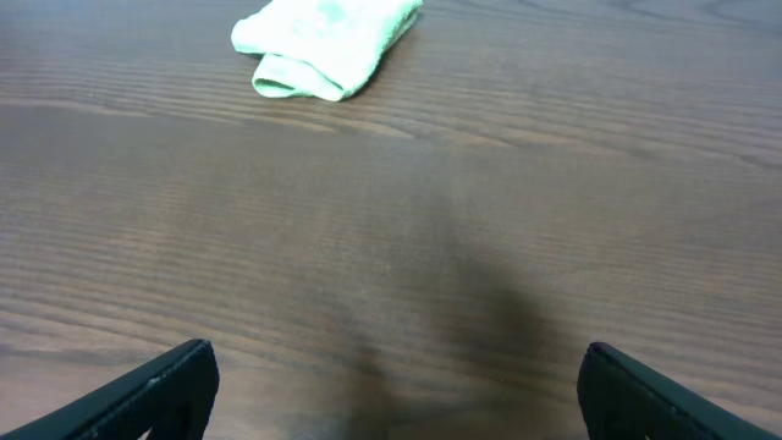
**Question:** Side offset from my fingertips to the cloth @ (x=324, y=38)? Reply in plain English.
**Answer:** To line the gripper up with the cloth, it needs to move 6.0 centimetres left.

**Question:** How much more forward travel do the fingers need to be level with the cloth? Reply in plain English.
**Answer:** Only counting the approach direction, the cloth is forward of the fingertip plane by 30.0 centimetres.

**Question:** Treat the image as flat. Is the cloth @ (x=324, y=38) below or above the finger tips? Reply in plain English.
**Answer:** The cloth @ (x=324, y=38) appears above the finger tips in the image.

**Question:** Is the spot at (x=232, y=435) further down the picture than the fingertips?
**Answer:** Yes.

